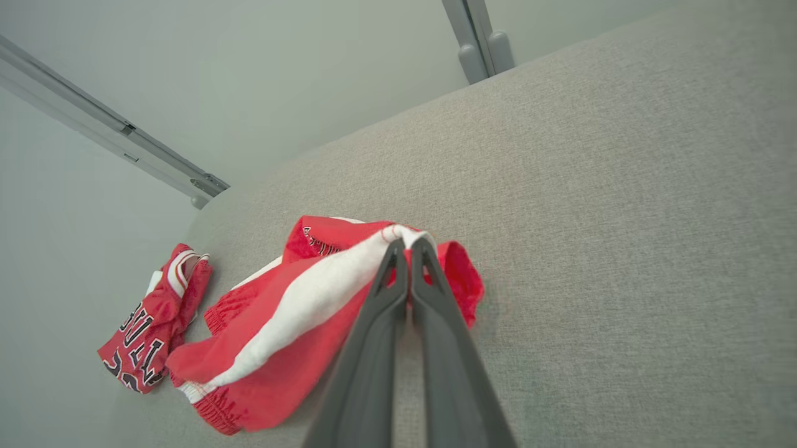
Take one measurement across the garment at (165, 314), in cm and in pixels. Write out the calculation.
Real size ≈ 20.2 cm
Endpoints: (119, 379), (208, 256)
Apparent size = √((208 − 119)² + (379 − 256)²) = 152 px
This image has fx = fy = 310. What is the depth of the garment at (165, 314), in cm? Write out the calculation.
Depth = focal length × real size ÷ apparent size = 310 × 20.2 ÷ 152 = 41.2 cm
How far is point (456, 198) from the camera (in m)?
0.299
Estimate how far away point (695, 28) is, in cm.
27.2
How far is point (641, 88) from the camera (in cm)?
26.5
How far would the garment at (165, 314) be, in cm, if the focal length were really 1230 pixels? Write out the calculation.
Depth = focal length × real size ÷ apparent size = 1230 × 20.2 ÷ 152 = 163.5 cm
